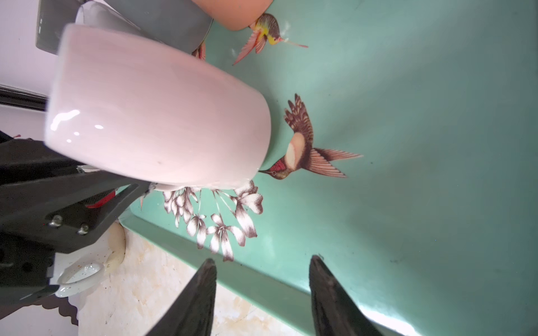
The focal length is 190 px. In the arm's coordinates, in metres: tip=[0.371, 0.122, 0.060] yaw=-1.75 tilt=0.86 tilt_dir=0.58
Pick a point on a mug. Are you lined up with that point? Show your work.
Mug: at (157, 116)
Going straight down, the gripper lands at: (305, 246)
Gap right in the image: about -0.031 m
Gap up in the image: about 0.069 m
Image right, in the arm's axes = (cos(yaw), sin(yaw)) = (cos(-1.75), sin(-1.75)) = (-0.178, -0.984)
Image up, in the arm's axes = (-sin(yaw), cos(yaw)) = (0.984, -0.178)
Move = gap right * image right + gap up * image up = -0.031 * (-0.178, -0.984) + 0.069 * (0.984, -0.178) = (0.073, 0.018) m
New position = tip + move = (0.371, 0.122) + (0.073, 0.018) = (0.444, 0.140) m
Distance to move = sqrt(0.073^2 + 0.018^2) = 0.075 m
Lined up (within 0.02 m)? 0.075 >= 0.02, so no
